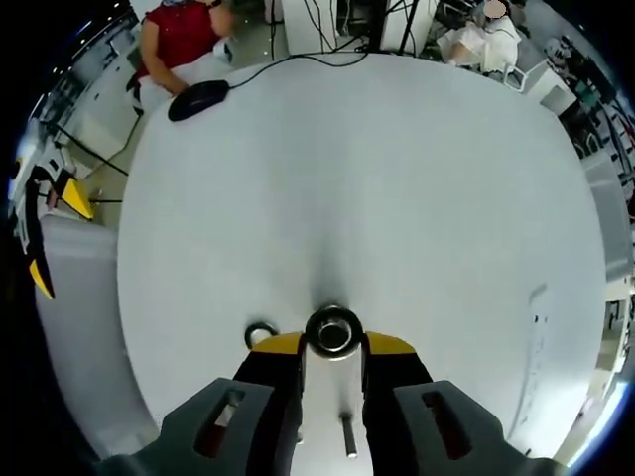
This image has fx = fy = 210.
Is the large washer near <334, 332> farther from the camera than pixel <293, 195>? no
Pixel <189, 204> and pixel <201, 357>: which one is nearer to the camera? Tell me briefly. Pixel <201, 357> sits closer.
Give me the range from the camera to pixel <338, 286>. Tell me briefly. That's 18.8 cm.
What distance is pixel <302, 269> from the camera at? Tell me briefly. It's 19.1 cm away.
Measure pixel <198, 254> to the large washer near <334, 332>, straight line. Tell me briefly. Just about 16.5 cm.
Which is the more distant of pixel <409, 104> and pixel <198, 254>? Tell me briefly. Pixel <409, 104>.
